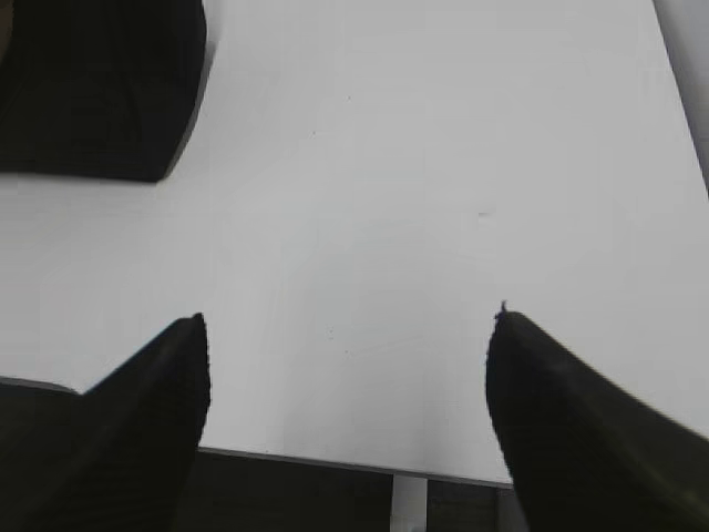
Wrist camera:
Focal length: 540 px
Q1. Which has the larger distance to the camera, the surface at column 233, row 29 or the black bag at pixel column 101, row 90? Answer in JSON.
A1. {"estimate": "surface at column 233, row 29"}

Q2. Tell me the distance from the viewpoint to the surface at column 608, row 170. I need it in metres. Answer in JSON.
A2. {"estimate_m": 0.429}

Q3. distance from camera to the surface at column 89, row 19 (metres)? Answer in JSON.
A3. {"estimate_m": 0.309}

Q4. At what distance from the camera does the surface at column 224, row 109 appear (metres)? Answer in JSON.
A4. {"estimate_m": 0.430}

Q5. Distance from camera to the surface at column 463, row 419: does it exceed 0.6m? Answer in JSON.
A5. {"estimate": false}

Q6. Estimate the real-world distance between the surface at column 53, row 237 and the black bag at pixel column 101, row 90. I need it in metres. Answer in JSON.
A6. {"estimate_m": 0.104}

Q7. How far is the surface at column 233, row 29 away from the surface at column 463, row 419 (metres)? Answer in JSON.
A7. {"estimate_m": 0.373}

